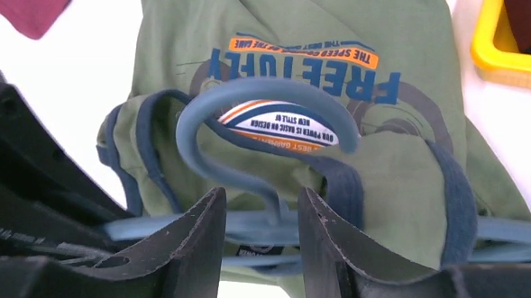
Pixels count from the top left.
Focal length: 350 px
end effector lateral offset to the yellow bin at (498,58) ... Right: 150 mm
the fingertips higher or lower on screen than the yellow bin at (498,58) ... Lower
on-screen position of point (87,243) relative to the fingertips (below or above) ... Below
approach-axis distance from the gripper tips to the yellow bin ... 107 mm
